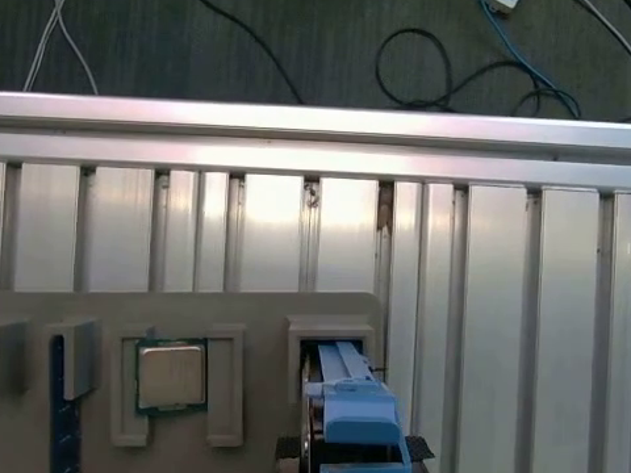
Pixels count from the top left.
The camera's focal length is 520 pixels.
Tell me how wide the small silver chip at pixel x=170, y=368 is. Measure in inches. about 1.3 in
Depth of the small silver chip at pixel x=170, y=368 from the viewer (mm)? about 258 mm
